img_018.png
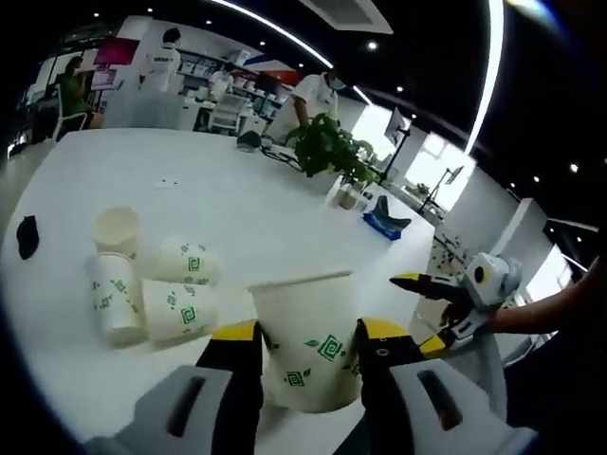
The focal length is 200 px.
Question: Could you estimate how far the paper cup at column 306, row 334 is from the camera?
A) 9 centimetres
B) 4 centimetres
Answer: A

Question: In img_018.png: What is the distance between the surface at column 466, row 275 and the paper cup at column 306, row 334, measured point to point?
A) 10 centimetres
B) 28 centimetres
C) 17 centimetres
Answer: B

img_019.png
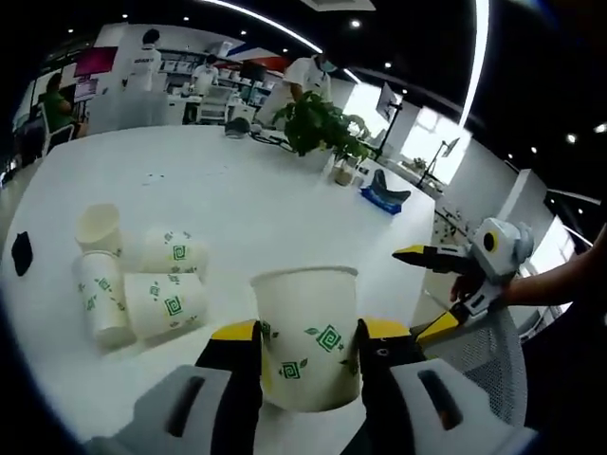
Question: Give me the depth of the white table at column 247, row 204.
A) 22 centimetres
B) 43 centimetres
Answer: B

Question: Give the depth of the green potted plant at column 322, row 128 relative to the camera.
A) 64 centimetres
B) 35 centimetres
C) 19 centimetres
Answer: A

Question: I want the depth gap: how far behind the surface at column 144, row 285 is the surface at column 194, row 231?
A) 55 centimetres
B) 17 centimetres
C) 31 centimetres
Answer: B

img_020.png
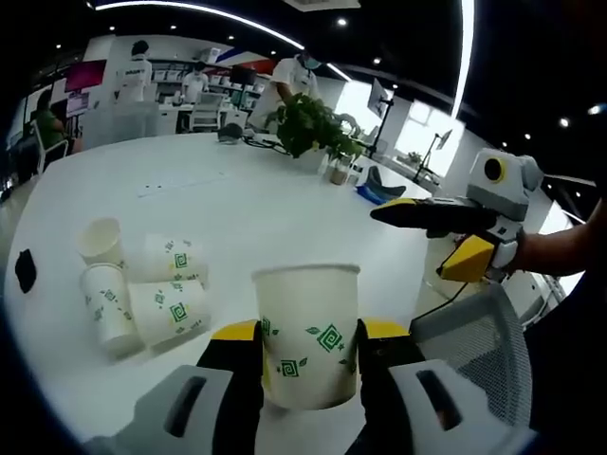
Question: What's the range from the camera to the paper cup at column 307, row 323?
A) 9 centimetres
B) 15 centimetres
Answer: A

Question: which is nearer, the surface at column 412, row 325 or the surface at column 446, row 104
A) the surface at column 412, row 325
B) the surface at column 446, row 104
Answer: A

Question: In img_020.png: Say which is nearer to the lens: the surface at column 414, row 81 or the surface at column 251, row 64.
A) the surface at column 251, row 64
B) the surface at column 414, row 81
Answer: B

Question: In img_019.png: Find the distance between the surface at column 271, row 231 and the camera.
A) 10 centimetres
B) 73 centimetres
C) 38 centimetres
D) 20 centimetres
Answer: C

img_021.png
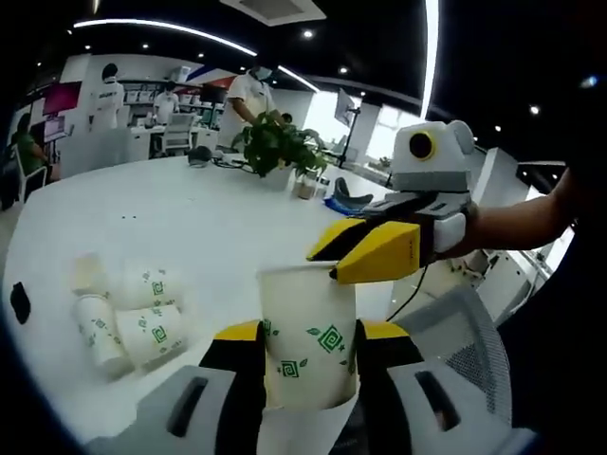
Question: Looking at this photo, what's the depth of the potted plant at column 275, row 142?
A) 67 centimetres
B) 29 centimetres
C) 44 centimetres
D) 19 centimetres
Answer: A

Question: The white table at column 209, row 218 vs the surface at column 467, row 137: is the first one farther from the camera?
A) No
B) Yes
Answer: B

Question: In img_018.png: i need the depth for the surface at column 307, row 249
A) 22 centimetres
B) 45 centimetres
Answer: B

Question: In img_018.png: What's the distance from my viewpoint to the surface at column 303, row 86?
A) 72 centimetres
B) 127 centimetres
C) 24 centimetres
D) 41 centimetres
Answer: B

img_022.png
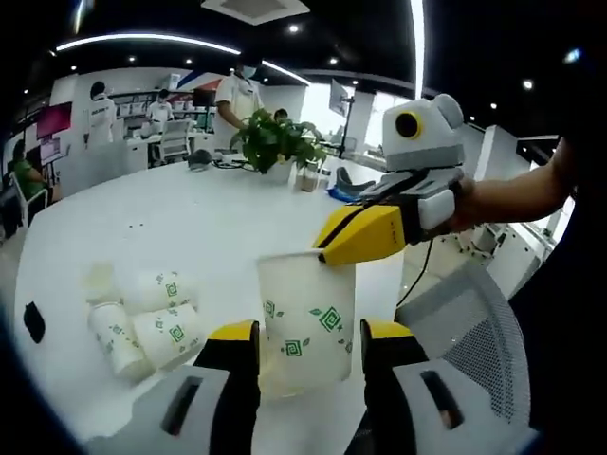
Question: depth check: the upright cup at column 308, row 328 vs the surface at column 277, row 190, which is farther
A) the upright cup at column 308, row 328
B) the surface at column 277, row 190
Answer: B

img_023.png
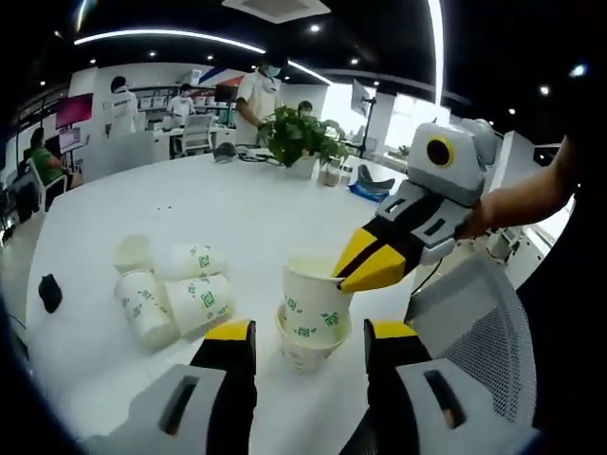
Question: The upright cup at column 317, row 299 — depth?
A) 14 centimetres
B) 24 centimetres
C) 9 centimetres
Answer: A

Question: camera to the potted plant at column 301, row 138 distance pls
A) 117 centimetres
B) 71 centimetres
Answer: B

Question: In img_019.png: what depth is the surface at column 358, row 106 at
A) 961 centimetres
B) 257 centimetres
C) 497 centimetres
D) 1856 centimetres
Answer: C

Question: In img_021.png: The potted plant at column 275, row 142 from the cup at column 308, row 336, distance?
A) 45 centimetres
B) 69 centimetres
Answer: B

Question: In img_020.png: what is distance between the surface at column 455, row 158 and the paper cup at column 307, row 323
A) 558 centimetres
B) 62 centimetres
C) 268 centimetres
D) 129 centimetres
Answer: A

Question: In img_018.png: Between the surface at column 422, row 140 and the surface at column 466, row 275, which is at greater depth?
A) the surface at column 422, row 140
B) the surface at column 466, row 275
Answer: A

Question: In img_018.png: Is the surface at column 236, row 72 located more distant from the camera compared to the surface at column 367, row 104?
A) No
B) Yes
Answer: A

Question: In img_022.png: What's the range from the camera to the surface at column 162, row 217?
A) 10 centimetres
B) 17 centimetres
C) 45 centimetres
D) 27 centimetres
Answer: C

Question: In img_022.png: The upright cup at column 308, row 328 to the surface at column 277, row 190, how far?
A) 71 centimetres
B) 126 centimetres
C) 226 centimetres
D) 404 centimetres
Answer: A

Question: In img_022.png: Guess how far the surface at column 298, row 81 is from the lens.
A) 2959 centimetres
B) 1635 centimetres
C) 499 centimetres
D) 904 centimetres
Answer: C

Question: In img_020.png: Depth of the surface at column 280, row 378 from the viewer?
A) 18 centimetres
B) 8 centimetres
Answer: B

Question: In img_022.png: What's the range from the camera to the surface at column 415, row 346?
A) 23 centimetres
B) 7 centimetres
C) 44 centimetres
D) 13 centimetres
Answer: B

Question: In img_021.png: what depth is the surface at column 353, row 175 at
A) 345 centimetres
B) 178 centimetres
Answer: B

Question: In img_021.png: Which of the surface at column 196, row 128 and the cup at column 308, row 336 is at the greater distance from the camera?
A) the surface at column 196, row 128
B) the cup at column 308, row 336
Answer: A

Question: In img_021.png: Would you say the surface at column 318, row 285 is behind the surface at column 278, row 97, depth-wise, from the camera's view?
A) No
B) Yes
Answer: A

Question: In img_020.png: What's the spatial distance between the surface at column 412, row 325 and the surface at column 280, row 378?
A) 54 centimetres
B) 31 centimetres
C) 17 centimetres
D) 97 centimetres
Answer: B

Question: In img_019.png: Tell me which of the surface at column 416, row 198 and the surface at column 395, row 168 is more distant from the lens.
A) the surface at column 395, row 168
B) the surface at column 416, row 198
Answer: A

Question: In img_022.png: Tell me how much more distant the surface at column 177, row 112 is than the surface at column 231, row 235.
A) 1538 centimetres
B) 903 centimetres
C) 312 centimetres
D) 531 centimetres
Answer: C

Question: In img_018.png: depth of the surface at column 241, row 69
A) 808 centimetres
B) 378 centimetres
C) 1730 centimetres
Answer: B

